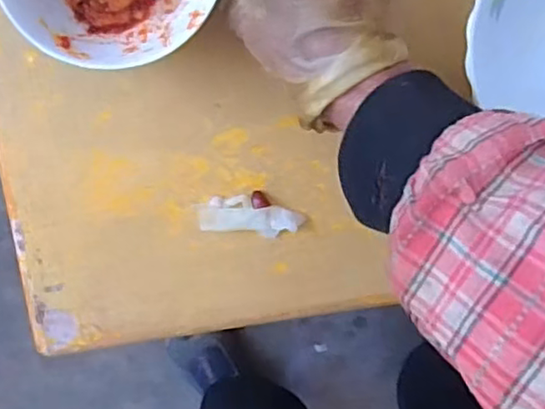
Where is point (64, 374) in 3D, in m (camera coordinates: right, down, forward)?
(-0.283, 0.229, 0.844)

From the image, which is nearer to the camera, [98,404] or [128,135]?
[128,135]

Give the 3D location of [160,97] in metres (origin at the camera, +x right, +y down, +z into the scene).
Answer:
(-0.063, -0.060, 0.343)

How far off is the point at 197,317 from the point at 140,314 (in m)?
0.03

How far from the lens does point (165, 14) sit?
310mm

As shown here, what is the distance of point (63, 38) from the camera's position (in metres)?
0.29

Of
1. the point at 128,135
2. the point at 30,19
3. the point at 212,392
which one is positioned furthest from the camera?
the point at 212,392

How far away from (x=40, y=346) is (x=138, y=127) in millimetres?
144

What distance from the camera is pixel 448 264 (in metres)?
0.24

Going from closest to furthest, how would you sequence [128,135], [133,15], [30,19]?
[30,19]
[133,15]
[128,135]

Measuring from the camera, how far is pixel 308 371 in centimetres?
92.3

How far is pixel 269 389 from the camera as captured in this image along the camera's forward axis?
2.617 feet

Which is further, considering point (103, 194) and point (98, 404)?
point (98, 404)

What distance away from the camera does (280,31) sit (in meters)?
0.28

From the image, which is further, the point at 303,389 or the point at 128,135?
the point at 303,389

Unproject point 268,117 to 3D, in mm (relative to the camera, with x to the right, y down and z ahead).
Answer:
(-3, -50, 353)

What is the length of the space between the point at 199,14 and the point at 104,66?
0.168ft

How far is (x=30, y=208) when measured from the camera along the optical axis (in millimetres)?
346

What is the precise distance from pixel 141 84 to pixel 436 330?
7.73 inches

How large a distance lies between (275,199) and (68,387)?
2.012 ft

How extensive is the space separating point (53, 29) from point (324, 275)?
203 mm

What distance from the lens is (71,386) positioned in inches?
33.38

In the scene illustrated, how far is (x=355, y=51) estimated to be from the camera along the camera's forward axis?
0.27m
